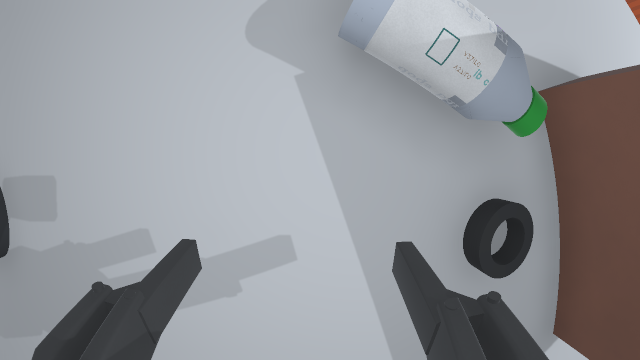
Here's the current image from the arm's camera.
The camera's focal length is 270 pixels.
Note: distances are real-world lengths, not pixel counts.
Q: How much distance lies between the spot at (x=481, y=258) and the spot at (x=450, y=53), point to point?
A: 11.8 cm.
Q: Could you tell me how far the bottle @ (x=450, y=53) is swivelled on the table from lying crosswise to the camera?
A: 28 deg.
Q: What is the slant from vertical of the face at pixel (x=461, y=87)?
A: 26 deg.
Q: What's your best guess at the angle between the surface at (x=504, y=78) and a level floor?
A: 25 deg.
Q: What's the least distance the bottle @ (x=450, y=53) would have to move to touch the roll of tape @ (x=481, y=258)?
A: 4.1 cm.
